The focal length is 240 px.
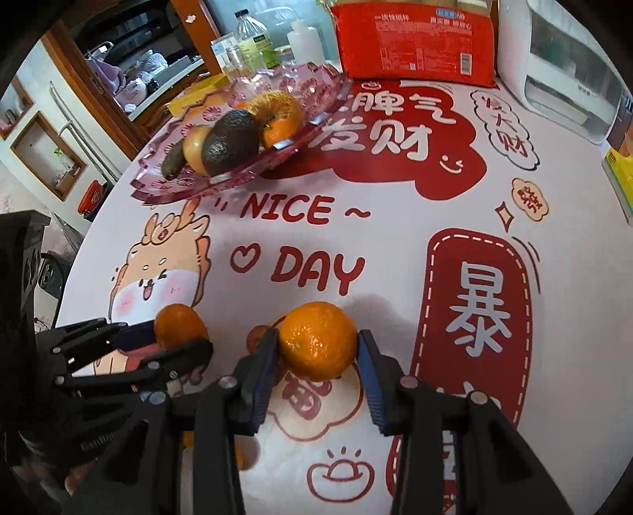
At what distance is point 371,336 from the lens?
111mm

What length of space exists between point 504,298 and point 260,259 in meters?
0.200

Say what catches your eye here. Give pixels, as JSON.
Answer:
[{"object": "tray", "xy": [158, 190]}]

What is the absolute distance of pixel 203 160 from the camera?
7.76 inches

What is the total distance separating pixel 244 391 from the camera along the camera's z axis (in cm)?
7.4

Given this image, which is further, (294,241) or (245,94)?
(245,94)

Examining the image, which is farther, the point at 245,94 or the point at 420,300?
the point at 245,94

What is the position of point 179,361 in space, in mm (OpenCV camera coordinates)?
(-84, 54, 122)

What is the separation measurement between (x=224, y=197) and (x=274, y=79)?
20.3 cm

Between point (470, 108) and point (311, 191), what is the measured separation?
28.1cm

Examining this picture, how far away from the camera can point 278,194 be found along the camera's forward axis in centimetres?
22.9

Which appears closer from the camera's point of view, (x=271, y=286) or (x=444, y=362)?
(x=444, y=362)

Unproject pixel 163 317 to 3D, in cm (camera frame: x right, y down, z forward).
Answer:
(-10.8, 3.1, 14.3)

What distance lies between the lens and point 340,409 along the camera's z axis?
0.459 ft

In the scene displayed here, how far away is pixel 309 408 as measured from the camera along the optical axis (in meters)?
0.144

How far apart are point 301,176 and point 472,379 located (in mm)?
233

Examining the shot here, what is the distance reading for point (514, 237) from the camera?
0.156 meters

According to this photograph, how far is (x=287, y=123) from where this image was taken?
0.667 feet
